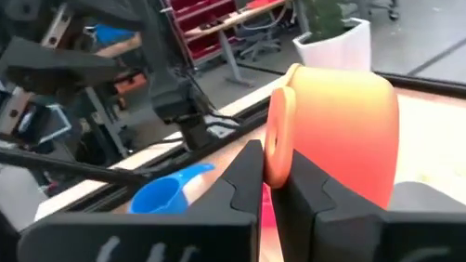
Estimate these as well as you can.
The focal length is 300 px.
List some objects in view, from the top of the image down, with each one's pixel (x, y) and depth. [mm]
1. red storage bin: [200, 48]; 3647 mm
2. white plant pot: [351, 50]; 512 mm
3. blue cup: [163, 195]; 457 mm

